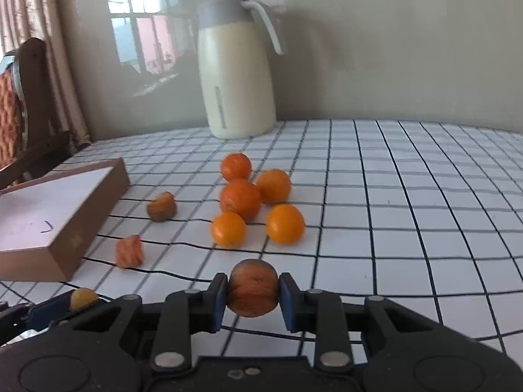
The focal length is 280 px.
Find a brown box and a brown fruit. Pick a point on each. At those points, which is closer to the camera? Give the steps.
Brown box: at (34, 233), depth ~ 32.3 cm
Brown fruit: at (254, 279), depth ~ 12.5 cm
Comparison: 12.5 < 32.3
Answer: brown fruit
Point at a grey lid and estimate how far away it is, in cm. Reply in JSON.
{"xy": [221, 11], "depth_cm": 38.6}
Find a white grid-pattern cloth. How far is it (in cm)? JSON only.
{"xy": [443, 220], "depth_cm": 23.5}
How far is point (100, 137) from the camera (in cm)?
76.3
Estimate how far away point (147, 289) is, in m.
0.220
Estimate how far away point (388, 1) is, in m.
0.390
